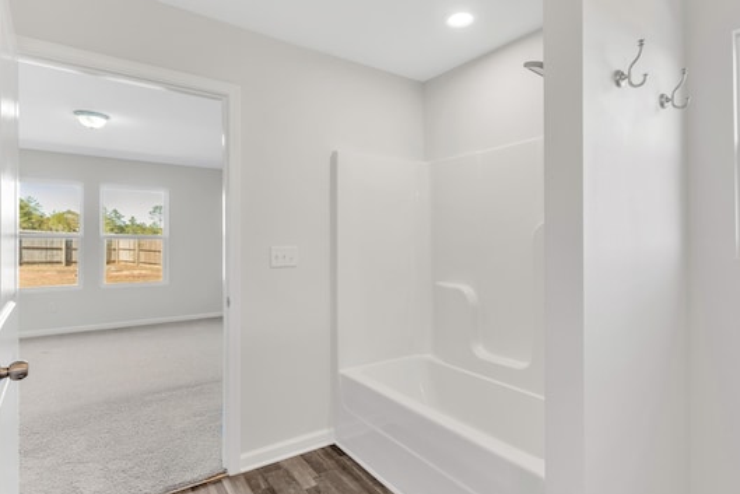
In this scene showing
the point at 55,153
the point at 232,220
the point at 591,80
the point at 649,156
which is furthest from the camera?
the point at 55,153

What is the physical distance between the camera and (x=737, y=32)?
1.57 meters

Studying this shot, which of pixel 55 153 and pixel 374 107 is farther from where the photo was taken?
pixel 55 153

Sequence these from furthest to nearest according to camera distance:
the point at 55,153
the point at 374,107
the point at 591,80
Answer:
the point at 55,153 > the point at 374,107 > the point at 591,80

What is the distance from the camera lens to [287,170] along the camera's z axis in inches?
93.1

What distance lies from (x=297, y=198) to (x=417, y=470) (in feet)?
5.08

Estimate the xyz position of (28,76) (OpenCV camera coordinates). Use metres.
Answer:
(-2.58, -1.29, 2.99)

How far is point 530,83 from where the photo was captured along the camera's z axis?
89.9 inches

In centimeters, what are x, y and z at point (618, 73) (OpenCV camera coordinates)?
(81, -56, 131)

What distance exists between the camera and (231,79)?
2.17 m

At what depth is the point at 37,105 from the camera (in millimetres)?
3644

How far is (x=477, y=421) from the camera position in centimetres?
246

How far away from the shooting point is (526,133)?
2.32m

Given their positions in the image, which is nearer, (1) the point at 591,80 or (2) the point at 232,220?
(1) the point at 591,80

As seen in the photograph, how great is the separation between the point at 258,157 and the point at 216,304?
16.6 feet

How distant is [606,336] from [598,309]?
106mm

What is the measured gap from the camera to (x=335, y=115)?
8.38 feet

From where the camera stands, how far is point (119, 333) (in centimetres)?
551

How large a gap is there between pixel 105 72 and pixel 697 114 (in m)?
2.58

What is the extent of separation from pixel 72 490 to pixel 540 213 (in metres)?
2.76

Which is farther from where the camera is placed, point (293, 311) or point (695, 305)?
point (293, 311)

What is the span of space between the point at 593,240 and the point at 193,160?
600 centimetres

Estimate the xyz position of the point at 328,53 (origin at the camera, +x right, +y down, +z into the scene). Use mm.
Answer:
(-266, -1214, 2511)
